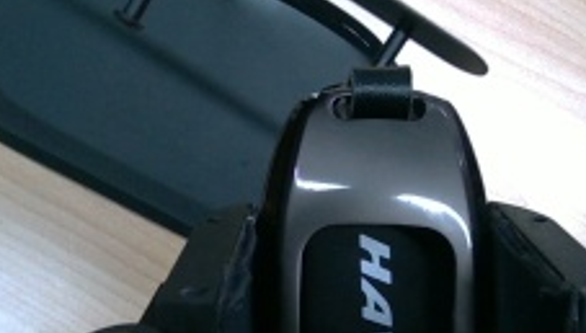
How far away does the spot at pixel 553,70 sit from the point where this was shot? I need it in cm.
approx. 33.9 centimeters
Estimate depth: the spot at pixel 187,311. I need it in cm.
approx. 6.9 centimeters
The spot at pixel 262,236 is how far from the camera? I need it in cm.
approx. 9.0 centimeters
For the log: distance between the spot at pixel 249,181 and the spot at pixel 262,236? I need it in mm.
approx. 255 millimeters
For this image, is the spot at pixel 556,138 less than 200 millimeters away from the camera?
no
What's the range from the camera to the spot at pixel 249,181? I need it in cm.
approx. 34.4 centimeters
